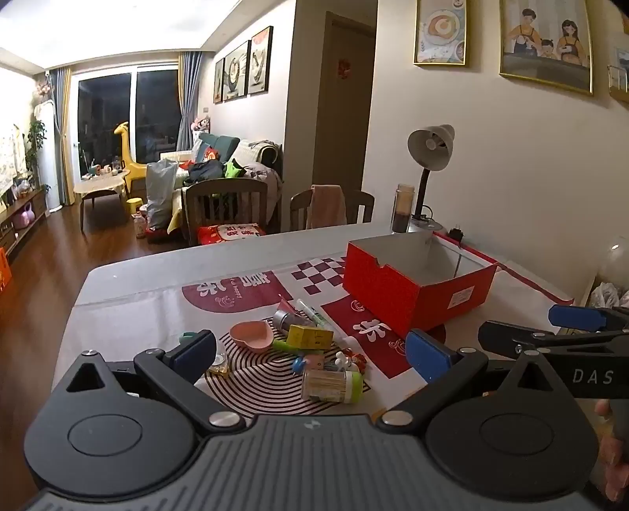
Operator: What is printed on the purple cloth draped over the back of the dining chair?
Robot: The cloth is pink, with no visible print.
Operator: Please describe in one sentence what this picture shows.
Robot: A black gripper is positioned before a white table bearing an assortment of small items, an open box and a desk lamp, with a living room visible in the background.
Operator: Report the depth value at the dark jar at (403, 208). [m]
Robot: 0.922 m
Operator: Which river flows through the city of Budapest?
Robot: The Danube
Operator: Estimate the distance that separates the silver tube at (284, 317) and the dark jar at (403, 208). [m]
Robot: 0.618 m
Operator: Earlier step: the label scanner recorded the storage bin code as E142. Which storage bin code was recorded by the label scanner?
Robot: E142
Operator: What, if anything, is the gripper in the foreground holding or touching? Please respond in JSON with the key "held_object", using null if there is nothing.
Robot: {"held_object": null}
